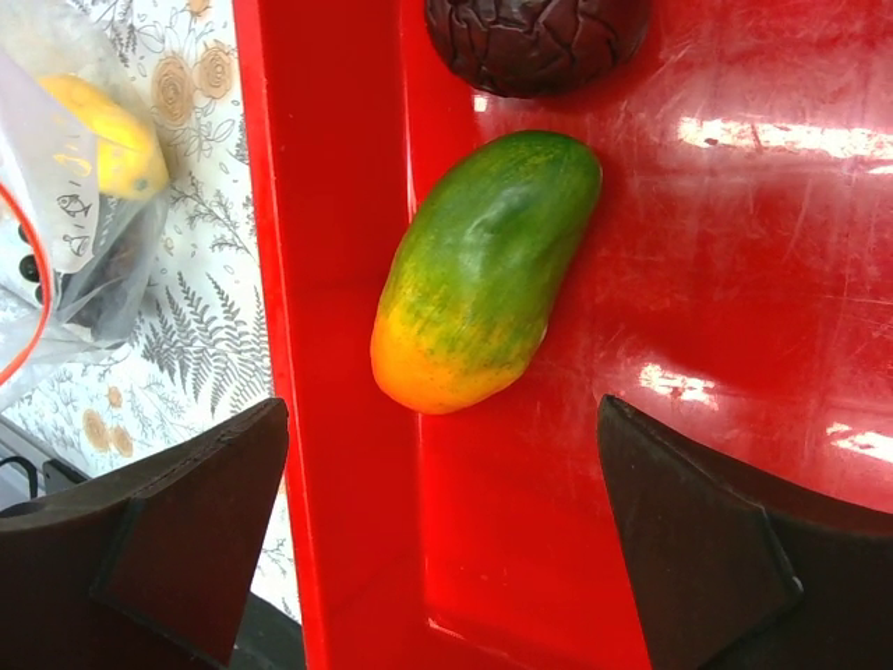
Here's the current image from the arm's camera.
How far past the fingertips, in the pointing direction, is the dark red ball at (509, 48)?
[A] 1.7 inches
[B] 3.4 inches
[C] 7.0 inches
B
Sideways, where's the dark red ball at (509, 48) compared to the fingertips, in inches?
Right 0.8 inches
